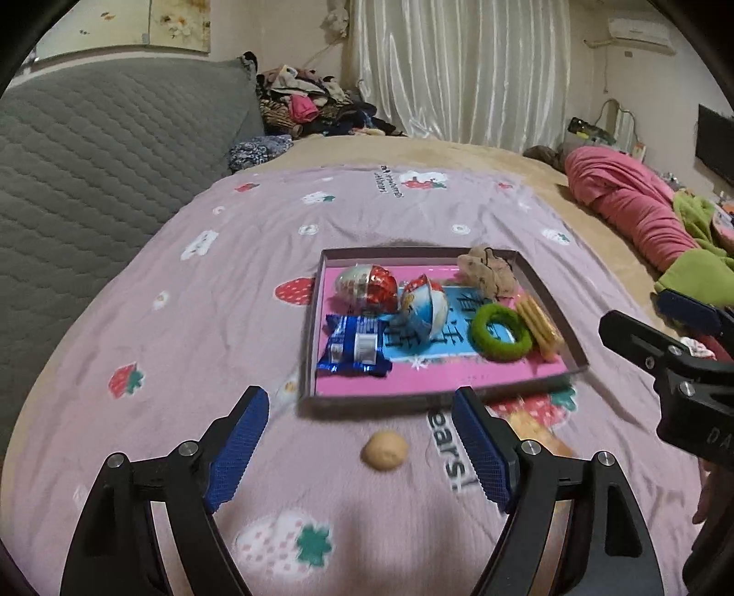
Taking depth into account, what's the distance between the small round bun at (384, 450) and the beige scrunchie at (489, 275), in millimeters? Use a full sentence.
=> distance from the small round bun at (384, 450) to the beige scrunchie at (489, 275) is roughly 234 mm
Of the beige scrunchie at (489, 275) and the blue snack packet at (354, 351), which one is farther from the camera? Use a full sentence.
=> Of the blue snack packet at (354, 351) and the beige scrunchie at (489, 275), the more remote from the camera is the beige scrunchie.
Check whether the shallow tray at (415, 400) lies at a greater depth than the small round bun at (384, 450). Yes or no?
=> yes
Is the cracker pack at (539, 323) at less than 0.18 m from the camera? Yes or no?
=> no
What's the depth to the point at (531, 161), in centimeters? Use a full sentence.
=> The depth of the point at (531, 161) is 116.3 cm.
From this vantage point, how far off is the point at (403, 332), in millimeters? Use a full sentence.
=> The point at (403, 332) has a depth from the camera of 320 mm.
